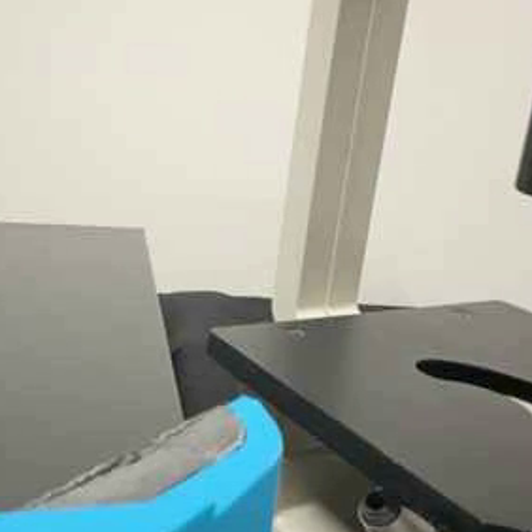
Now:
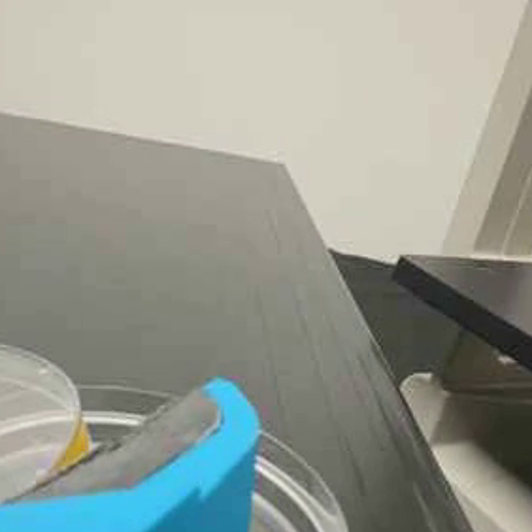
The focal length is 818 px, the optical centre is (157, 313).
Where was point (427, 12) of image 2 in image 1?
[279, 58]
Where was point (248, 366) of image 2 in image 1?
[35, 482]
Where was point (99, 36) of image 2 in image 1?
out of view
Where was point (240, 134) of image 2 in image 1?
[121, 195]
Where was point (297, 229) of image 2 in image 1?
[135, 304]
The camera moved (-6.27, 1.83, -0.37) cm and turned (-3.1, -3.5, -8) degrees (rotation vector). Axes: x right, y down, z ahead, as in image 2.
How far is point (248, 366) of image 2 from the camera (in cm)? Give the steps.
Match in image 1: (35, 482)
Lens distortion: small
Corrected for the turn = (35, 482) rotated by (3.1, 3.5, 8) degrees = (68, 421)
Shift in x = 68 - 248 = -180 px
Pixels from centre = 68 - 157 = -89 px
Depth = (focal length * move right - pixels from centre * move ahead) / shift = (818 * (-6.27) - (-89) * (-0.37)) / (-180) = (-5128.86 - 32.93) / (-180) = -5161.79 / (-180) = 28.7 cm
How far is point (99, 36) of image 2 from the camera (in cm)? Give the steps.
Match in image 1: out of view, so can't triangulate
Depth by eye ≈ 100.4 cm
